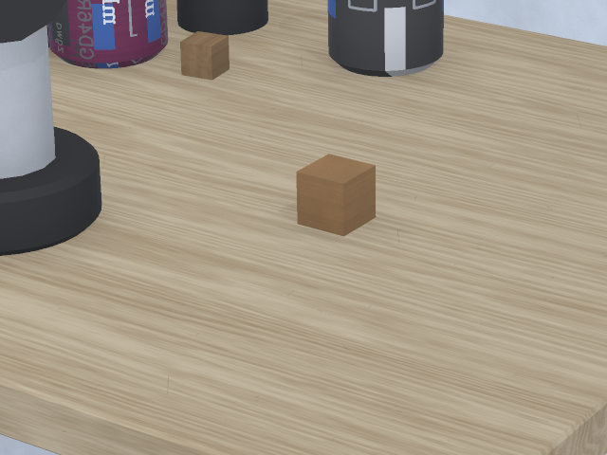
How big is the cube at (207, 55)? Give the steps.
Physical span ≈ 3.0 cm
Edges: (181, 55), (229, 55)
Span in the image = 229 − 181 = 48 px
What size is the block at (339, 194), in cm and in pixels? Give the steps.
Physical span ≈ 4.1 cm
Edges: (297, 194), (375, 194)
Span in the image = 375 − 297 = 78 px
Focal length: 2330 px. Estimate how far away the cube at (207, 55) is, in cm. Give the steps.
Depth = focal length × physical span / span in the image = 2330 × 3.0 / 48 = 145.6 cm
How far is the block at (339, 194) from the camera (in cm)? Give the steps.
Depth = focal length × physical span / span in the image = 2330 × 4.1 / 78 = 122.5 cm
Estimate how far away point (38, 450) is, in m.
2.139
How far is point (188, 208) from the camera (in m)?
1.251
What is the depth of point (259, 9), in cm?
151.6
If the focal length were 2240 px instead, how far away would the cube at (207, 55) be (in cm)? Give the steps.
Depth = focal length × physical span / span in the image = 2240 × 3.0 / 48 = 140.0 cm
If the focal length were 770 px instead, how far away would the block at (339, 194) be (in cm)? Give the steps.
Depth = focal length × physical span / span in the image = 770 × 4.1 / 78 = 40.5 cm
